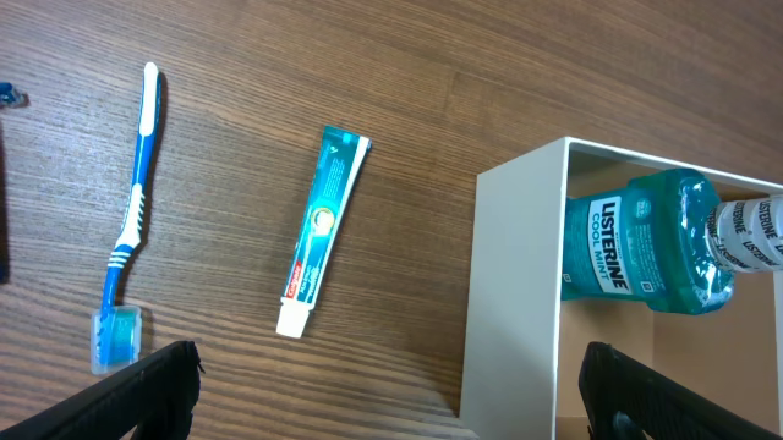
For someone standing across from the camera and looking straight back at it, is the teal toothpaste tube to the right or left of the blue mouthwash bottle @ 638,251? Right
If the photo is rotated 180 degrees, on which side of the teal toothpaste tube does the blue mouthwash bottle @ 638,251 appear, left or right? Left
